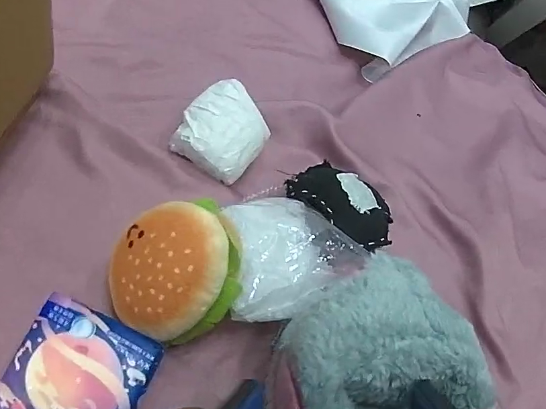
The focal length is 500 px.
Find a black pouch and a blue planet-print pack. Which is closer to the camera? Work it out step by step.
Black pouch: pixel (344, 209), depth ≈ 24.5 cm
Blue planet-print pack: pixel (69, 377), depth ≈ 15.8 cm
Comparison: 15.8 < 24.5
Closer: blue planet-print pack
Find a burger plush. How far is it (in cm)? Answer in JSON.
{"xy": [169, 269], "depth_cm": 17.3}
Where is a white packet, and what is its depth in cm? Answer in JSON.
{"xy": [219, 138], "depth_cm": 23.7}
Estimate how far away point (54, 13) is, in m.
0.247
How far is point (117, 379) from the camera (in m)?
0.167
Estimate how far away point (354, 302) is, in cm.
15.8
